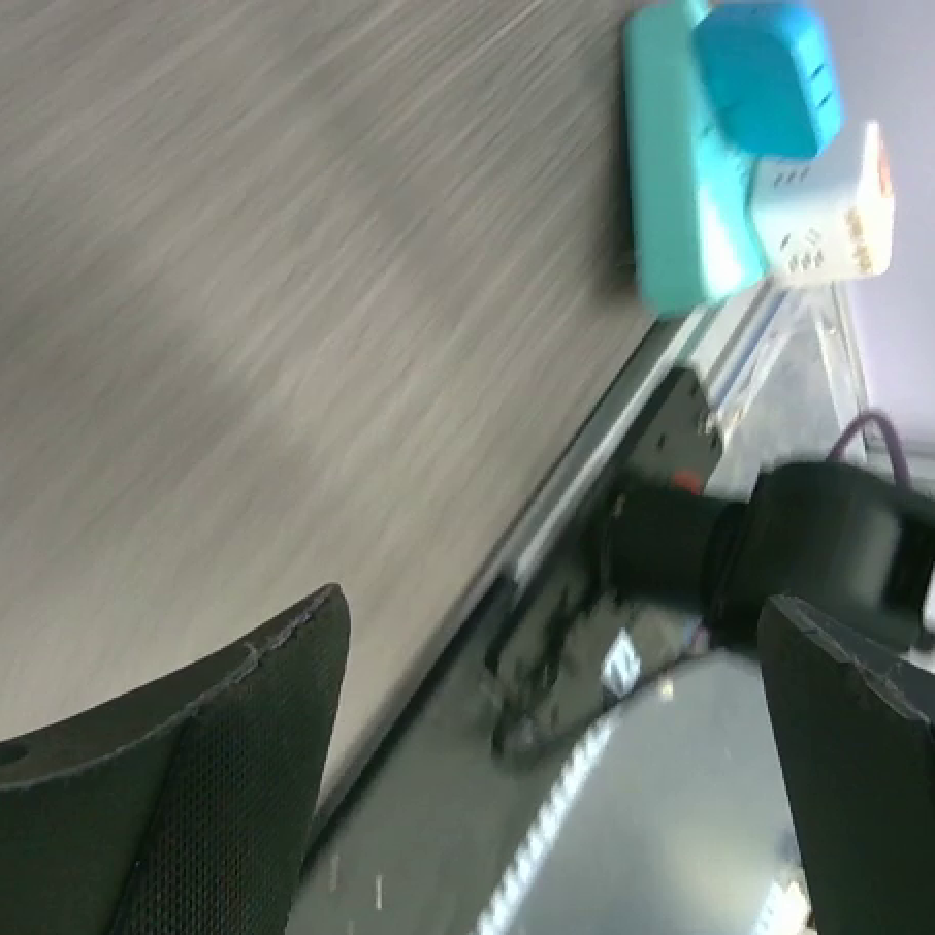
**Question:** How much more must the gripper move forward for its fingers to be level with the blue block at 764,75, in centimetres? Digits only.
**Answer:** 26.9

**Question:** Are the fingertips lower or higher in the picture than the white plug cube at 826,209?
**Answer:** lower

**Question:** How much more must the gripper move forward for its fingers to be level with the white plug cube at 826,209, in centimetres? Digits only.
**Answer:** 27.0

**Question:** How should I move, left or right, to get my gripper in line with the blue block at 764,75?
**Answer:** right

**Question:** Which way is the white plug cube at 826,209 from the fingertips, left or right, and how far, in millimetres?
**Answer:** right 124

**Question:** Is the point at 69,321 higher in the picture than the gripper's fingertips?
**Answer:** yes

